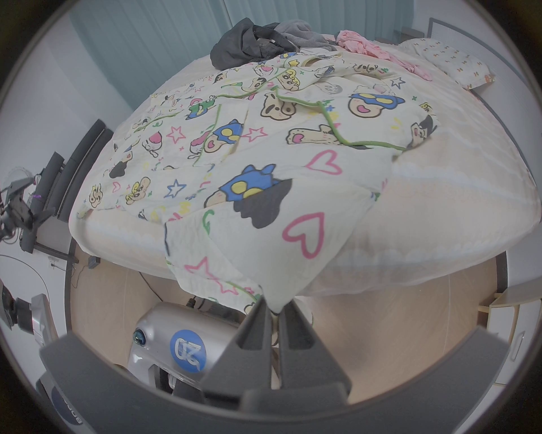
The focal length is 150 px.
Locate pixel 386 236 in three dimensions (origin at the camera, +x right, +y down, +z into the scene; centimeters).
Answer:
(8.2, 1.3, 8.6)

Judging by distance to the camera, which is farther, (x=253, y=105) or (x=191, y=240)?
(x=253, y=105)

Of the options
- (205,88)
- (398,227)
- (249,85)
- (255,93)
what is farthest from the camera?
(205,88)

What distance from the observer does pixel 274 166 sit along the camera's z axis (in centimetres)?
9.4

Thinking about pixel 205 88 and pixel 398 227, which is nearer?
pixel 398 227

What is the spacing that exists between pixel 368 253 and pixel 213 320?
32.4 cm

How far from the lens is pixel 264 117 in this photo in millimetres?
134

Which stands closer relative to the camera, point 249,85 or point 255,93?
point 255,93

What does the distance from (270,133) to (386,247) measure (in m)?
0.136

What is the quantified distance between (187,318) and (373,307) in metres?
0.562

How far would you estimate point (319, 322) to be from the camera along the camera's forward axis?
1.350ft

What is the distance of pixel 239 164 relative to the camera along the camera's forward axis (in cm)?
10.6

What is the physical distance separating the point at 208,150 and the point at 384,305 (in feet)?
2.110

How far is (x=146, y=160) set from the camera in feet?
0.537

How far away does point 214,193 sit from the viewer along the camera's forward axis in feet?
0.320

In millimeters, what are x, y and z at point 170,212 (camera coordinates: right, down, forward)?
(-77, -4, 100)

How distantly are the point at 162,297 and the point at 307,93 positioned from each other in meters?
0.830

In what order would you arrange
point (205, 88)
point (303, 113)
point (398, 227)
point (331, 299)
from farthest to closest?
point (331, 299) → point (205, 88) → point (303, 113) → point (398, 227)

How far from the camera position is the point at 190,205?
9.8 cm

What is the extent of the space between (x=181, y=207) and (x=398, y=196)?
0.162 metres

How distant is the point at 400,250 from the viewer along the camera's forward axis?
0.275 feet

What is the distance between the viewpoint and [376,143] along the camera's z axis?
0.087 m

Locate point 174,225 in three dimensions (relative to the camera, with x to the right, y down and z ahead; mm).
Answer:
(-69, 5, 94)
